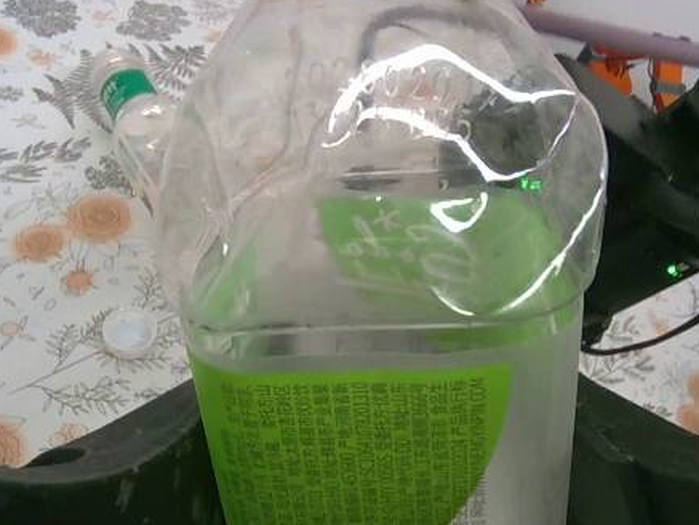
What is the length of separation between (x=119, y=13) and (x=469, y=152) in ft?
1.943

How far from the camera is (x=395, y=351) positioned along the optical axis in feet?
0.230

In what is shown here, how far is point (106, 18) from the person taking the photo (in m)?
0.569

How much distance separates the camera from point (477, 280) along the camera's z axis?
0.069 meters

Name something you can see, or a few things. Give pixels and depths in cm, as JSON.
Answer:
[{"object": "green-capped bottle", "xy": [128, 108], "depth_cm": 44.3}, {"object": "green label", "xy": [352, 468], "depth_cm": 7.5}]

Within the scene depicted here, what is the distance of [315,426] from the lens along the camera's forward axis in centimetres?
7.4

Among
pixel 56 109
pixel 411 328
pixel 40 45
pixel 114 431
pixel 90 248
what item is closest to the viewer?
pixel 411 328

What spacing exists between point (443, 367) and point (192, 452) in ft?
0.120

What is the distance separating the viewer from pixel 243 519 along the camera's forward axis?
82mm

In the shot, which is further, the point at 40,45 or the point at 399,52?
the point at 40,45

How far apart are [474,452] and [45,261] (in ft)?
1.307

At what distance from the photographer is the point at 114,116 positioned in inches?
18.05

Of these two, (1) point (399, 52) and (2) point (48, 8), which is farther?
(2) point (48, 8)

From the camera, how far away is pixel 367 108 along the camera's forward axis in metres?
0.073

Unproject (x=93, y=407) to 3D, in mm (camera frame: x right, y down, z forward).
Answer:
(-146, 83, 368)

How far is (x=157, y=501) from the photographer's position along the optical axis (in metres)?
0.072

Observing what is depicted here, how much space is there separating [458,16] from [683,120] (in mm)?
225

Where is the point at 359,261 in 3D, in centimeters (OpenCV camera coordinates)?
(0.1, 0.0, 6.9)
